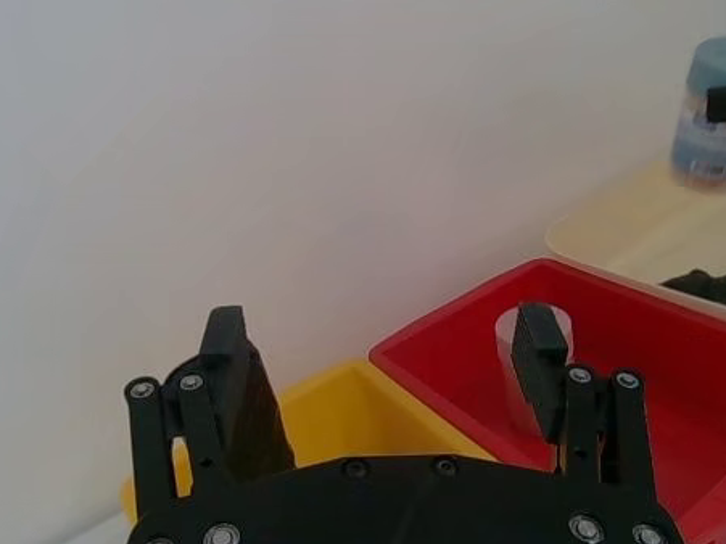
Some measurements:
The distance from the camera to the spot at column 23, row 2 is 36.1 cm.
Seen from the camera, the spot at column 126, row 427 lies at a depth of 46.5 cm.
The actual distance between the spot at column 126, row 427 and the spot at column 139, row 313 is close to 8.9 cm.
The z-distance from the camera to the spot at column 139, row 313 is 44.4 cm.
In camera coordinates, the spot at column 335, row 45 has a depth of 46.5 cm.
